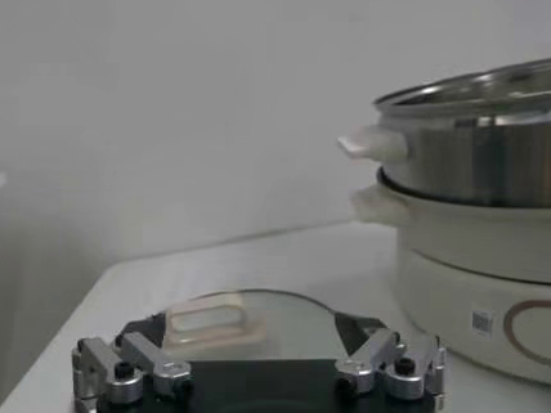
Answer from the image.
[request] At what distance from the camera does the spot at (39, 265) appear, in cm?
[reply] 76 cm
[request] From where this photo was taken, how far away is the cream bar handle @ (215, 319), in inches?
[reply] 17 in
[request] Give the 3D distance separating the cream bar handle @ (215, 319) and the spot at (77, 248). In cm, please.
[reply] 45 cm
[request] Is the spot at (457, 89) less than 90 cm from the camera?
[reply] yes
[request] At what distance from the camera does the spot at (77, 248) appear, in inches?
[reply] 30 in
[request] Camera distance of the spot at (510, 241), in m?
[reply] 0.31 m
